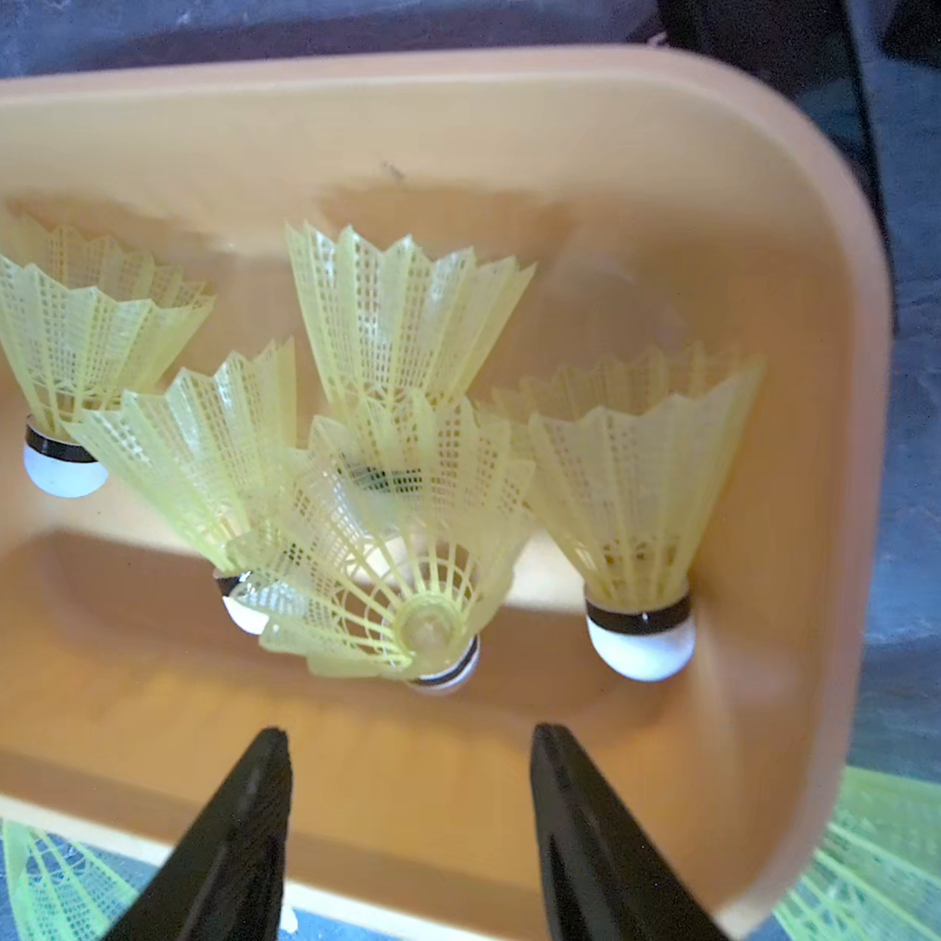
how far do my fingers have to go to hit the yellow-green shuttlecock at (x=405, y=318), each way
Report lengths in millimeters. A rough figure will do. -> left: 2, up: 61, forward: 57
